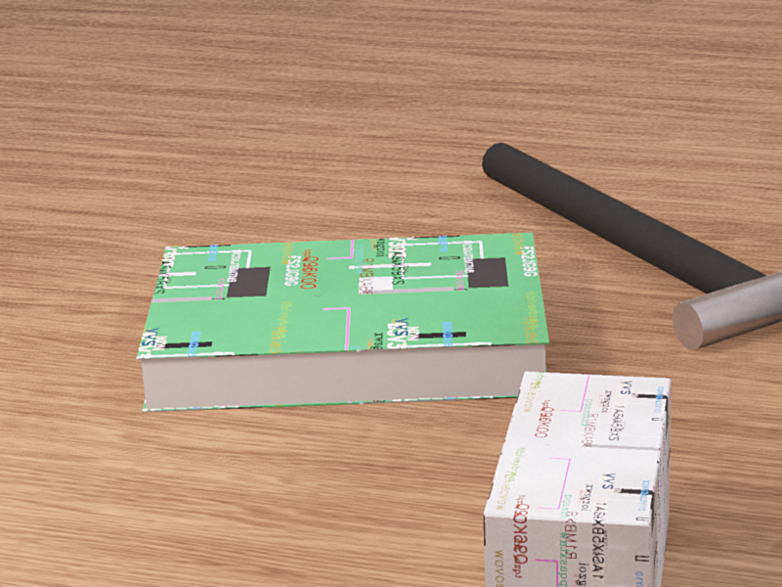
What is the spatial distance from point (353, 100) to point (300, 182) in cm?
16.4

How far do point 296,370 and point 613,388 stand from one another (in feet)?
0.696

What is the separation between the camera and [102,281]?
1.215m

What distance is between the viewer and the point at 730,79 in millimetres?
1497

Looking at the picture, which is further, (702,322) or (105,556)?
(702,322)

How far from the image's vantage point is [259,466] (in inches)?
39.43

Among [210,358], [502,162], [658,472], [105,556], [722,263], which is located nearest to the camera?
[658,472]

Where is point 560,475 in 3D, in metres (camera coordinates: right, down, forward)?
(0.069, 0.075, 0.830)

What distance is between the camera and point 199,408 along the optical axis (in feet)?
3.471

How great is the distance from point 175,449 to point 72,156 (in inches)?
17.47

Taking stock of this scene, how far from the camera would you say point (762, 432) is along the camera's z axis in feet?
3.311

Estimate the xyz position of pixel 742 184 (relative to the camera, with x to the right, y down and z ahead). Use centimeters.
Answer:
(22.7, -7.0, 130.9)

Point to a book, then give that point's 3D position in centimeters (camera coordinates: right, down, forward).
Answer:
(343, 323), at (-2.5, 1.6, 107.3)

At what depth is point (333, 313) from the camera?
1084 mm

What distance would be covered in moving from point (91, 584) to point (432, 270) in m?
0.306

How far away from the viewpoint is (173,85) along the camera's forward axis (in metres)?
1.543

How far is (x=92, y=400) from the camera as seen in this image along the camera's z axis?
1.074 metres

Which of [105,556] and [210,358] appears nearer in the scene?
[105,556]
